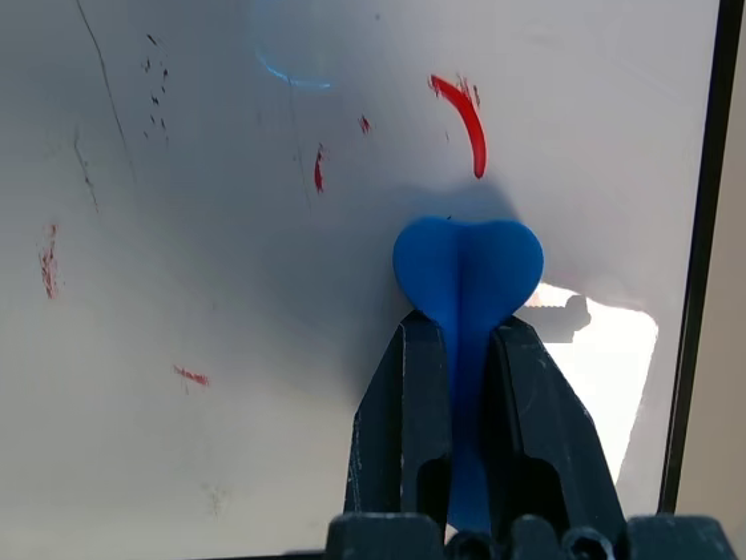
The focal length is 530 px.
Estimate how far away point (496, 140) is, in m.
0.12
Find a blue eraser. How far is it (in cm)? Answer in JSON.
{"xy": [468, 274], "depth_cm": 10.9}
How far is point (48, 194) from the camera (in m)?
0.11
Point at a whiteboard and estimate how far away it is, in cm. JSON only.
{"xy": [202, 305], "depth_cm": 12.1}
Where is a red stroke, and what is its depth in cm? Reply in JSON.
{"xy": [48, 261], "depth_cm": 11.7}
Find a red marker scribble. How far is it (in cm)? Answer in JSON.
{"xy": [450, 92], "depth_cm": 11.0}
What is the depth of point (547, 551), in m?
0.06
